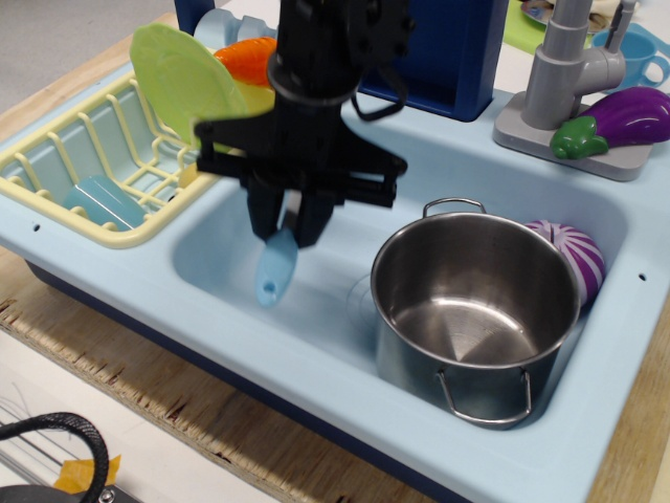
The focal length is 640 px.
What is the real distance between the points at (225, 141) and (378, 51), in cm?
8.7
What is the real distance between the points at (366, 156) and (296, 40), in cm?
7.3
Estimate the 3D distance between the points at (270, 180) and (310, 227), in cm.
3.6
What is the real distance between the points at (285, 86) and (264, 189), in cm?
6.6
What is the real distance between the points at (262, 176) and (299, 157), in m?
0.02
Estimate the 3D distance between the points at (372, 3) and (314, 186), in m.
0.10
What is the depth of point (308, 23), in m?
0.24
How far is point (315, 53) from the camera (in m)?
0.25
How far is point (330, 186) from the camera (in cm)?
31.1
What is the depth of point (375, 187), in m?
0.32
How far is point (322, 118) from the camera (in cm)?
27.7
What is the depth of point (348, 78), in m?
0.27
